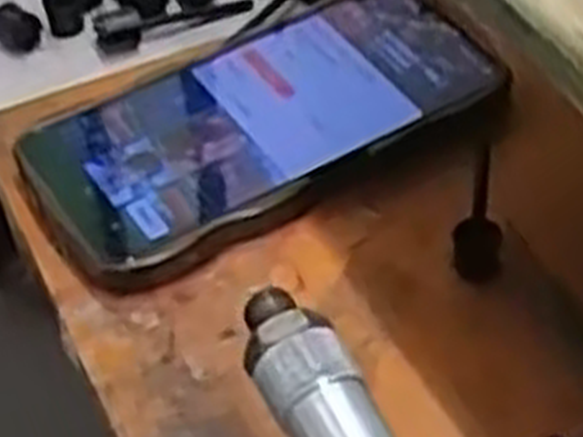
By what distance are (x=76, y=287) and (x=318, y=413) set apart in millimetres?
140

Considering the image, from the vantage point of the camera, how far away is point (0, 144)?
0.461m

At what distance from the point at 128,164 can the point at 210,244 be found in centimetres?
4.3

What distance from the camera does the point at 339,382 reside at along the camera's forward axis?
0.303m

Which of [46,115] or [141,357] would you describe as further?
[46,115]

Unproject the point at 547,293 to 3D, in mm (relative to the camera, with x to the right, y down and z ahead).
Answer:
(82, 24, 409)

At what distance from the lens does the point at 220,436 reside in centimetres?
38.1

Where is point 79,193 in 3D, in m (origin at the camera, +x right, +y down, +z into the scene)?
(-0.069, -0.008, 0.424)

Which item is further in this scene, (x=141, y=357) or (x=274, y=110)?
(x=274, y=110)

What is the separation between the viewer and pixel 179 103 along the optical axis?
45.3 cm

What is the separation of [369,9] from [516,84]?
7.1 centimetres

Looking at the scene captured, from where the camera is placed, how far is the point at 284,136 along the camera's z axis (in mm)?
447

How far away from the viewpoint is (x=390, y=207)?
0.432 meters

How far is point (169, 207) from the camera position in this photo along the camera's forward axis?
0.422 metres

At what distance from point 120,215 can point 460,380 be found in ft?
0.400

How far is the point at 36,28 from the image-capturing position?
499 millimetres

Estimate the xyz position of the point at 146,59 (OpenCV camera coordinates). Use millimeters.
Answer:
(-55, -60, 498)

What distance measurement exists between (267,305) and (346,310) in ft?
0.318

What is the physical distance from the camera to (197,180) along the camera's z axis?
434mm

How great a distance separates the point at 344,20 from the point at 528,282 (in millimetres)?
126
